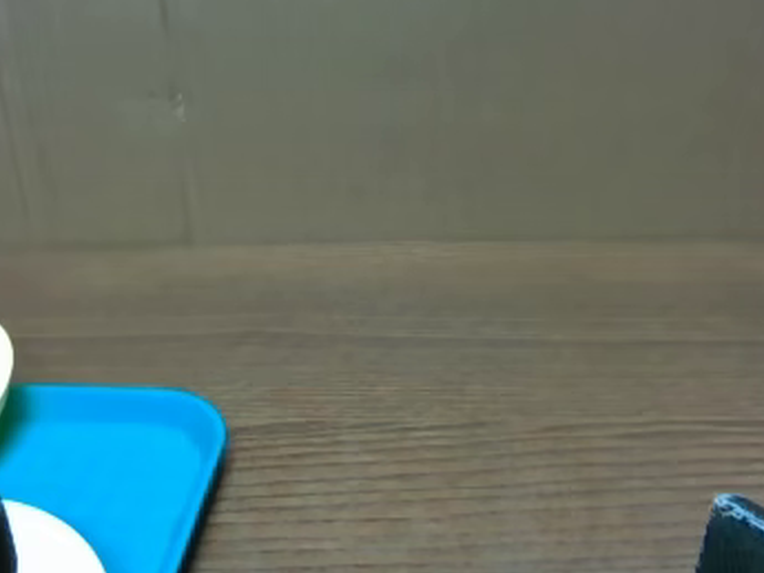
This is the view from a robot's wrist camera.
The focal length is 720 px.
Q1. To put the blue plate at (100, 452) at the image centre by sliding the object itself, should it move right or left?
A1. Right

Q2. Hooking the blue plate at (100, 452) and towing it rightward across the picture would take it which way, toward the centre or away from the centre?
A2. Toward the centre

